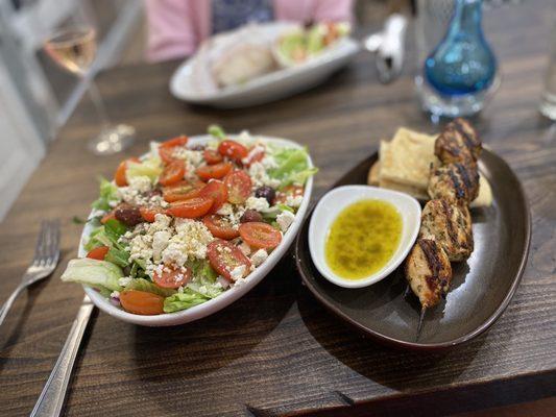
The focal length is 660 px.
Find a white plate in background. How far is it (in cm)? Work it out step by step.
Pixel: (268, 80)
Endpoints: (176, 97), (358, 51)
Size in the image = sqrt((358 - 176)^2 + (97 - 51)^2) = 188 px
True size: about 25.8 cm
Distance from the camera = focal length * true size / size in the image = 660 * 25.8 / 188 = 90.6 cm
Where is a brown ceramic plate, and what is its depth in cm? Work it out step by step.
Pixel: (468, 277)
Endpoints: (341, 317), (529, 231)
Size in the image = sqrt((529 - 341)^2 + (317 - 231)^2) = 207 px
True size: about 18.5 cm
Distance from the camera = focal length * true size / size in the image = 660 * 18.5 / 207 = 59.0 cm
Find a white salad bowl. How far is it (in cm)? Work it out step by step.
Pixel: (231, 291)
Endpoints: (124, 320), (312, 189)
Size in the image = sqrt((312 - 124)^2 + (320 - 189)^2) = 229 px
True size: about 19.9 cm
Distance from the camera = focal length * true size / size in the image = 660 * 19.9 / 229 = 57.4 cm
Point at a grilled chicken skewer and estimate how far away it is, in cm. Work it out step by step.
Pixel: (444, 215)
Endpoints: (417, 338), (465, 121)
Size in the image = sqrt((465 - 417)^2 + (338 - 121)^2) = 222 px
True size: about 20.6 cm
Distance from the camera = focal length * true size / size in the image = 660 * 20.6 / 222 = 61.2 cm
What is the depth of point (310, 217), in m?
0.650
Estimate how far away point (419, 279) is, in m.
0.575
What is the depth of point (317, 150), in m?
0.814
